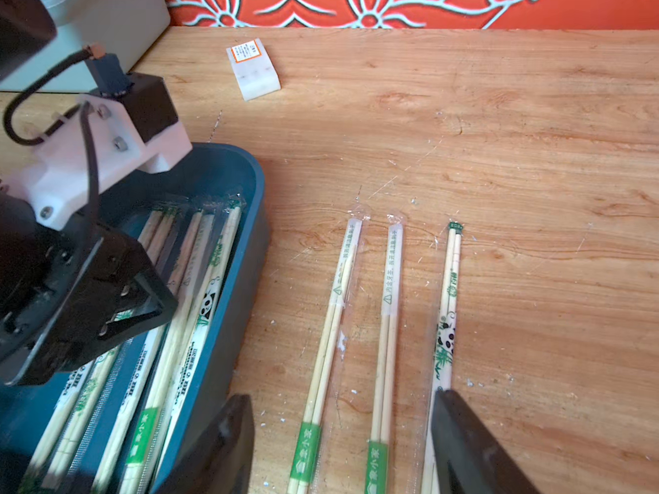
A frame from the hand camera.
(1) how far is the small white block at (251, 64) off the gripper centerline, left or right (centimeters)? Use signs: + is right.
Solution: -12.0
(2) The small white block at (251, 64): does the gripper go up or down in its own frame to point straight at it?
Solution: up
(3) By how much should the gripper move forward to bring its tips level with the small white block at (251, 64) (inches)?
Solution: 15.6
